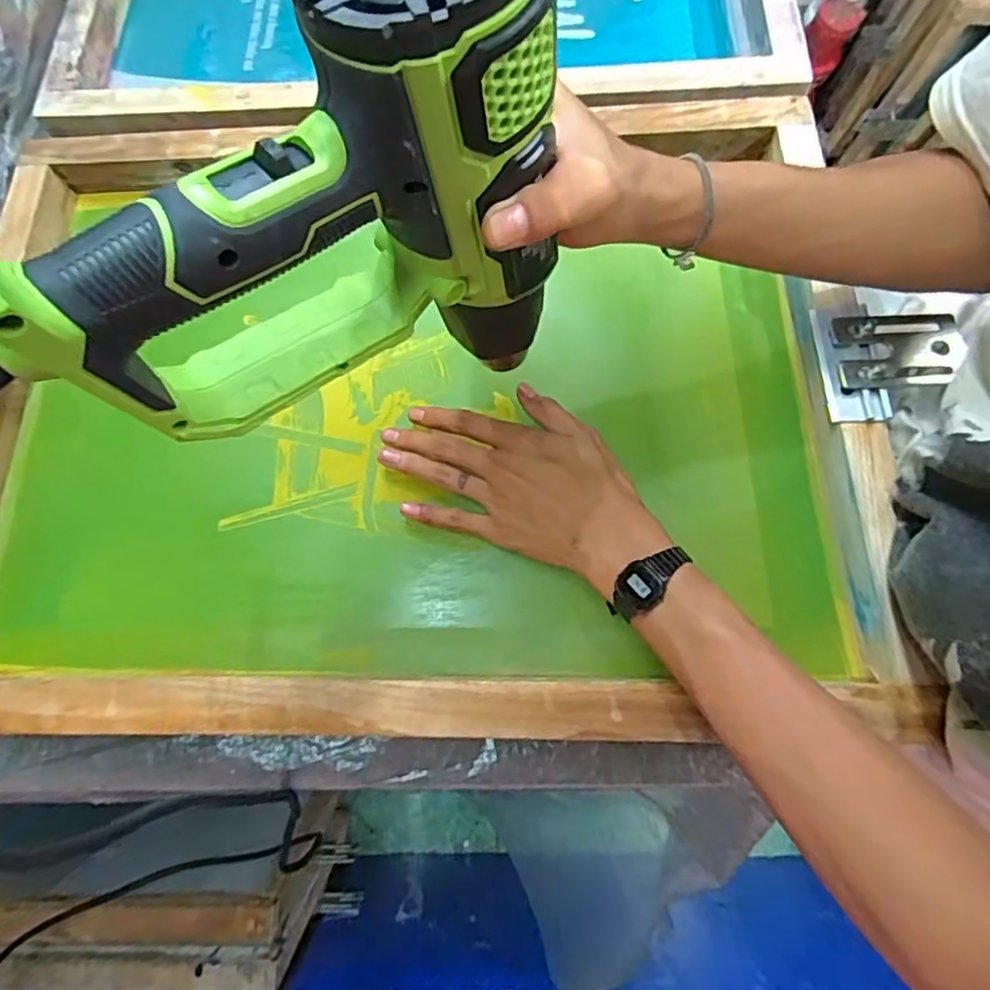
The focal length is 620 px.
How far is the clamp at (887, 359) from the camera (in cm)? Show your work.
Opposite edges: (814, 348), (965, 348)
True span ≈ 10.0 cm
Span in pixels = 965 − 814 = 151 px
Distance from the camera = focal length × true span / span in pixels = 620 × 10.0 / 151 = 41.1 cm
